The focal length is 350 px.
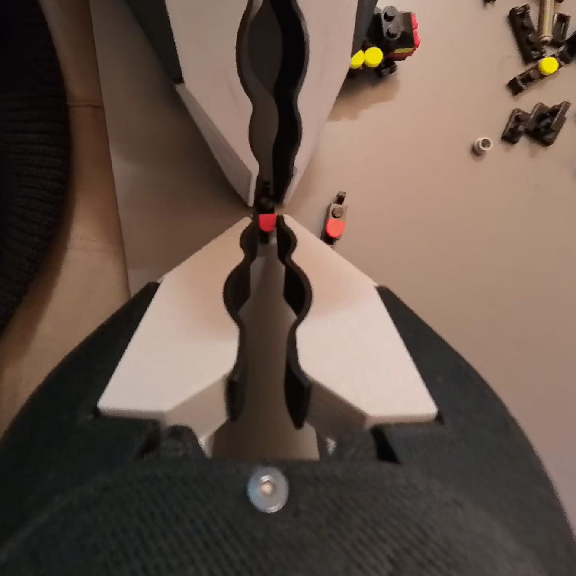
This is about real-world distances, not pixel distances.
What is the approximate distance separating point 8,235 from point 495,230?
0.24 metres

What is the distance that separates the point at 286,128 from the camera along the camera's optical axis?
132 mm

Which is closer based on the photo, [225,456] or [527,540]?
[527,540]

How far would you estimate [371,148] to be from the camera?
0.544 feet

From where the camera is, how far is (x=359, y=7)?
0.350 ft

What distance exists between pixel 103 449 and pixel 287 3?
0.13m

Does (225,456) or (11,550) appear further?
(225,456)

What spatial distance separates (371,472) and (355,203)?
0.431 ft

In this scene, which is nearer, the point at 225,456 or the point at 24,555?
the point at 24,555

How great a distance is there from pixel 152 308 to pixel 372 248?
0.11m

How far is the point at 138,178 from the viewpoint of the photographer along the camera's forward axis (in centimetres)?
15.5

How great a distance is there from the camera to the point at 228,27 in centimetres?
9.5

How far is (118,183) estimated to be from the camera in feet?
0.50

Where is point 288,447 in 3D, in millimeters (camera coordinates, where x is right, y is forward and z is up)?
(-1, 167, -70)

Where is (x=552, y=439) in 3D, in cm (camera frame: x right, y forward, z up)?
(12.2, 17.9, -6.8)

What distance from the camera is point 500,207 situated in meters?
0.17

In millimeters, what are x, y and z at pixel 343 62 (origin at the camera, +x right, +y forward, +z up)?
(20, 117, 82)

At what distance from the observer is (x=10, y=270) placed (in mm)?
171

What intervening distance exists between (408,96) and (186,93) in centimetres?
11.7

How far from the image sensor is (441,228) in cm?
17.1

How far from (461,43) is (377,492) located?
0.674 feet
